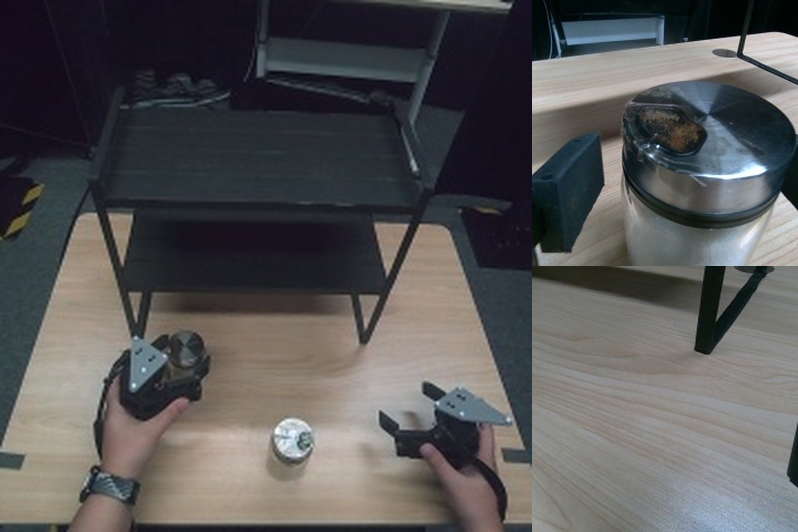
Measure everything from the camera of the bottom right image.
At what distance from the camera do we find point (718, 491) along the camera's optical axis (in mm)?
138

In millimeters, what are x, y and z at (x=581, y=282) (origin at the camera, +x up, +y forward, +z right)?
(149, 338, -107)

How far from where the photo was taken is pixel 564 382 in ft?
0.631

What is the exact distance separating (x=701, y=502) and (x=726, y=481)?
1.9cm

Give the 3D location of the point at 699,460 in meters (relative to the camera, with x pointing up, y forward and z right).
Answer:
(-0.033, 0.151, 0.019)

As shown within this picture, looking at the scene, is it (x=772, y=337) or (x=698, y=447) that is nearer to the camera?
(x=698, y=447)

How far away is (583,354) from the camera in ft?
0.723

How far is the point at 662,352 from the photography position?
226mm

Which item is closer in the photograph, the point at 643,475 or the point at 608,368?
the point at 643,475

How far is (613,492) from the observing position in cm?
13.2

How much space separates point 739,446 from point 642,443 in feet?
0.181

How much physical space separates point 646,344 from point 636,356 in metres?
0.021

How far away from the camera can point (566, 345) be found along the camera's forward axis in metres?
0.229

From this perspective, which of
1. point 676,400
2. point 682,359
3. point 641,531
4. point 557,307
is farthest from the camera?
point 557,307

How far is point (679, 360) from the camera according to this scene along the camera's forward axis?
0.720ft

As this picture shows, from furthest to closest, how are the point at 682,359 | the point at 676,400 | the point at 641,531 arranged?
the point at 682,359 → the point at 676,400 → the point at 641,531

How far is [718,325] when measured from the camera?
0.846ft

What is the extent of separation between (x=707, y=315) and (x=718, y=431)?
0.288 feet

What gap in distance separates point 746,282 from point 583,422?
285 millimetres

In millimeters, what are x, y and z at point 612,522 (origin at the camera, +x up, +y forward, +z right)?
(-57, 121, -24)

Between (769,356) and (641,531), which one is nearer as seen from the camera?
(641,531)

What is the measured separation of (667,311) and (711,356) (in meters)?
0.089

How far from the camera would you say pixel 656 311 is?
0.283 m
